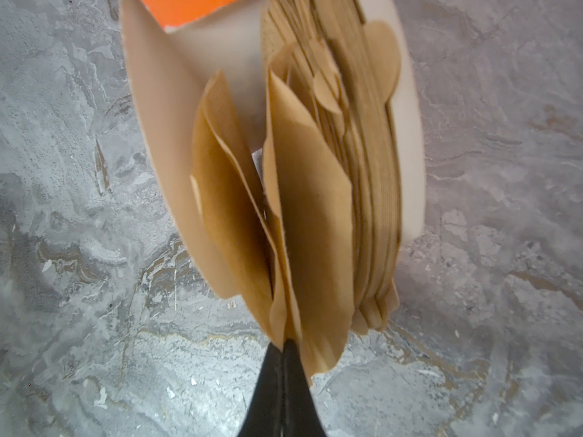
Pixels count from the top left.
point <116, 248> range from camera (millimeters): 193
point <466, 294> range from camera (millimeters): 135
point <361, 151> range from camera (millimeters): 70
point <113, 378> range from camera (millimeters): 177
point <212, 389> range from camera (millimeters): 159
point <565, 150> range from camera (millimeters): 135
